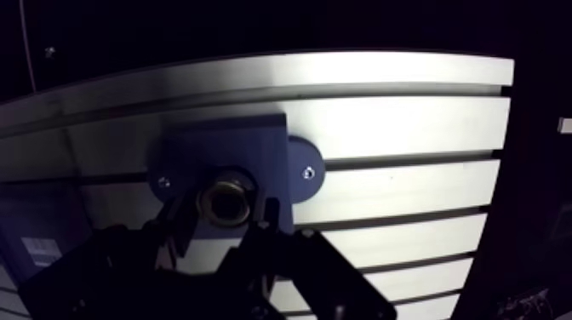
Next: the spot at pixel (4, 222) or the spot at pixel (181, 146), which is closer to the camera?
spot at pixel (181, 146)

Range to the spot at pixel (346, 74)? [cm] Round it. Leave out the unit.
19

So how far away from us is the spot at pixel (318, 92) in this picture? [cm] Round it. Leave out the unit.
20

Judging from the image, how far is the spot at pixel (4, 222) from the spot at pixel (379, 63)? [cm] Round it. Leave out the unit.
36

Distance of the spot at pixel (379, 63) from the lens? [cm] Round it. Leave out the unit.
19

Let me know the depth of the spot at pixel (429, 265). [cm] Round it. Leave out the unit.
26

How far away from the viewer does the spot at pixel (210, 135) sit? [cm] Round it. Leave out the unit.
18

